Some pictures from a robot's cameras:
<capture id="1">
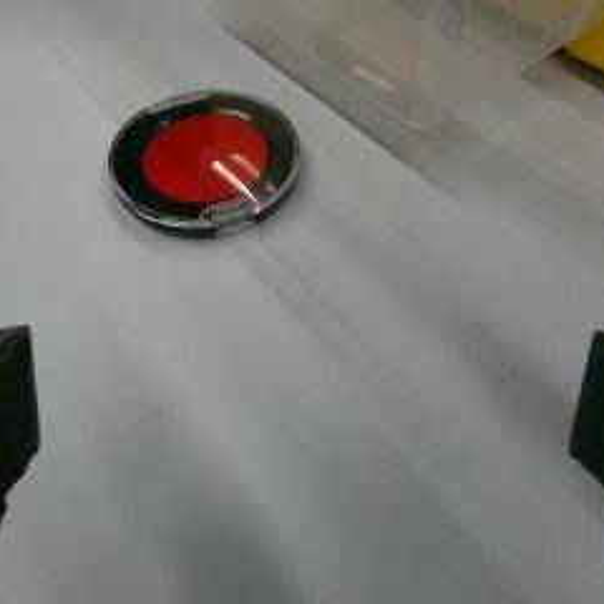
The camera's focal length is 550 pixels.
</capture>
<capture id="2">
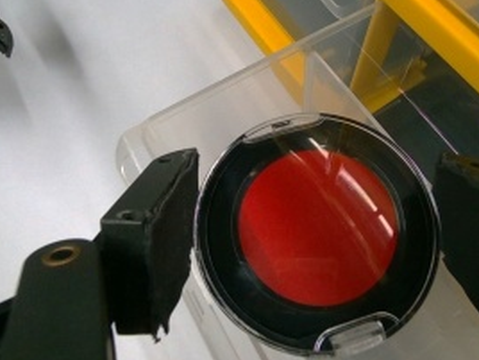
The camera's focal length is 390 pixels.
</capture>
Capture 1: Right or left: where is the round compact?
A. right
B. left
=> B.
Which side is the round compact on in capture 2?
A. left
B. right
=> B.
